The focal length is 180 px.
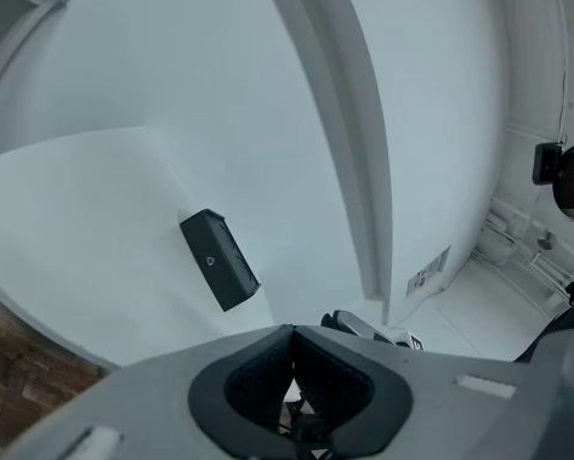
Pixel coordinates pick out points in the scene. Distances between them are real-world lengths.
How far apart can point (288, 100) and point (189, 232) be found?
1.724 ft

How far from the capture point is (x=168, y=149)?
0.512 metres

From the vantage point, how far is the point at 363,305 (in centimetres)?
138.8

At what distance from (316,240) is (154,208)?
2.278ft

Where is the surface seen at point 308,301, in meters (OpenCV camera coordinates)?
(0.140, 0.458, 1.113)

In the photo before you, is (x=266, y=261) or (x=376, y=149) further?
(x=266, y=261)

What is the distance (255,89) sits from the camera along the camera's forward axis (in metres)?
0.508

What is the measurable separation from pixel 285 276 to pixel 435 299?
1.842m

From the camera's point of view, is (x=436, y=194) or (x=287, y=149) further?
(x=436, y=194)

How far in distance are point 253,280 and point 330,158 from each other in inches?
21.66

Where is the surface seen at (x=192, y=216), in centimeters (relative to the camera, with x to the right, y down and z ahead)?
(-23.0, -3.4, 41.8)

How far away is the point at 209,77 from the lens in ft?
1.464

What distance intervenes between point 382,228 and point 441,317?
1.562m

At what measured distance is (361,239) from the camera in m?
0.989

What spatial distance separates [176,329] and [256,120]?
61.5 centimetres

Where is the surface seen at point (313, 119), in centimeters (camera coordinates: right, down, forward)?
(9.6, -40.2, 61.0)

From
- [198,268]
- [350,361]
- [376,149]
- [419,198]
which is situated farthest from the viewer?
[419,198]

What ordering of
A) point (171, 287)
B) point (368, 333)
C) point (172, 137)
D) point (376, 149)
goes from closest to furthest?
point (368, 333), point (171, 287), point (172, 137), point (376, 149)

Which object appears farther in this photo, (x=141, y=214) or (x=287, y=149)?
(x=287, y=149)

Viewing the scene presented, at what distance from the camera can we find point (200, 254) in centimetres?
40.5

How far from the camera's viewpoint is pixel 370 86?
1.583 ft

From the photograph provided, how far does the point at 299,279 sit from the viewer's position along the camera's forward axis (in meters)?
0.982

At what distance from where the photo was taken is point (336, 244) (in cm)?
94.4
